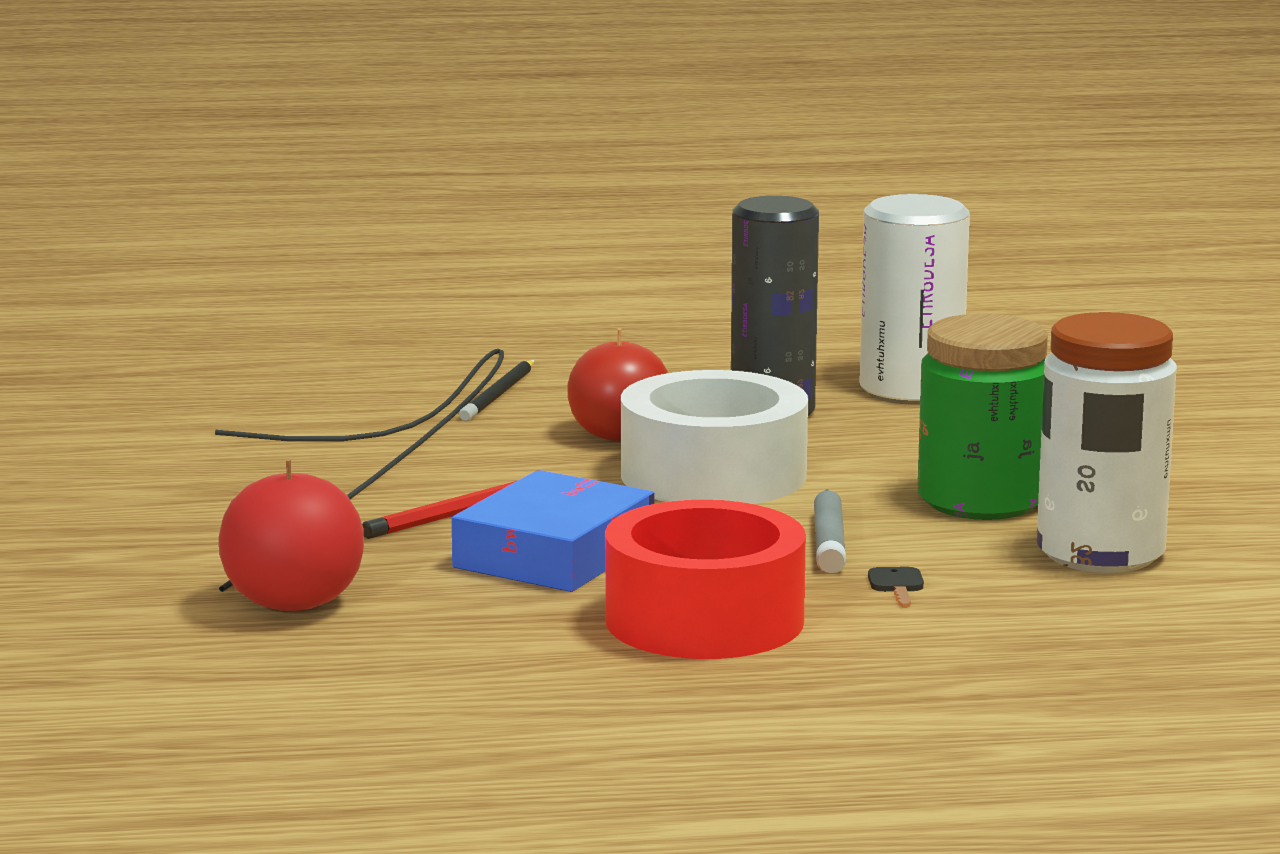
In this picture, how far from the camera is the can at [775, 289]? Reply in plain English.
Maybe 1.81 m.

State how much farther from the camera the jar at [981, 416] is than point [1128, 726]. Reply in plain English.
About 0.25 m.

Quick check: how far is point [511, 437] from point [898, 349]? Reply in plain English.
Approximately 0.25 m.

